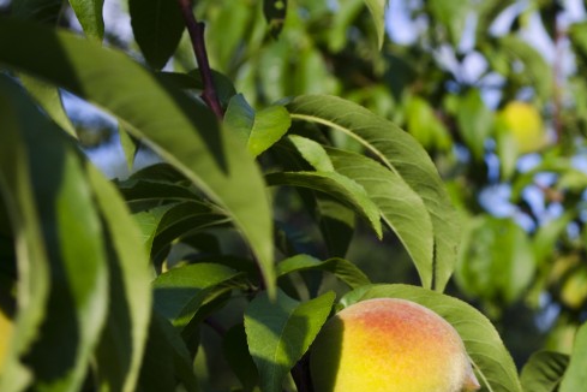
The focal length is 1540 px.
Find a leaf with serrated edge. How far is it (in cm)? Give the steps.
Location: (394, 160)
Opposite edges: (319, 95), (459, 242)
Span in pixels = √((459 - 319)² + (242 - 95)²) = 203 px
Real span ≈ 9.0 cm
Depth = focal length · real span / span in pixels = 1540 · 9.0 / 203 = 68.3 cm
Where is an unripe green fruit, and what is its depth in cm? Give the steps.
Location: (389, 370)
Opposite edges: (311, 376), (471, 364)
Span in pixels = √((471 - 311)² + (376 - 364)²) = 160 px
Real span ≈ 6.4 cm
Depth = focal length · real span / span in pixels = 1540 · 6.4 / 160 = 61.6 cm
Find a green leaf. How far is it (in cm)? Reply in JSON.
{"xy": [115, 344], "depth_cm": 43.3}
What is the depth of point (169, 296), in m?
0.592
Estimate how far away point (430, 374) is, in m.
0.620
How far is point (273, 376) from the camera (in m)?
0.570
